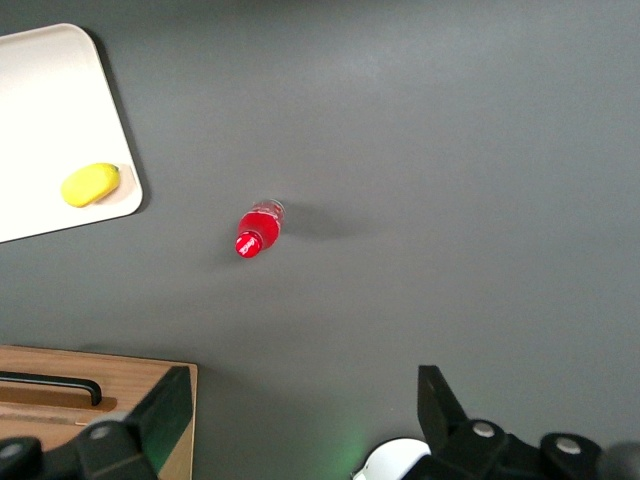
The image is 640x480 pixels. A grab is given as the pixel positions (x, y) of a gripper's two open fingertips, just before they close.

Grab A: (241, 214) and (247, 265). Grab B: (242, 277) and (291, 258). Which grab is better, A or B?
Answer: A

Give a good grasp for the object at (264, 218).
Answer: [[238, 219], [270, 258]]

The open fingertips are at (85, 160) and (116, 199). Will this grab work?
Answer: Yes

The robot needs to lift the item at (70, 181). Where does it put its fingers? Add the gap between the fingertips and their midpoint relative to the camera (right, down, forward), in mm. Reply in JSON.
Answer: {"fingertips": [[81, 163], [112, 202]], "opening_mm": 67, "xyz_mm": [-333, -84, 560]}

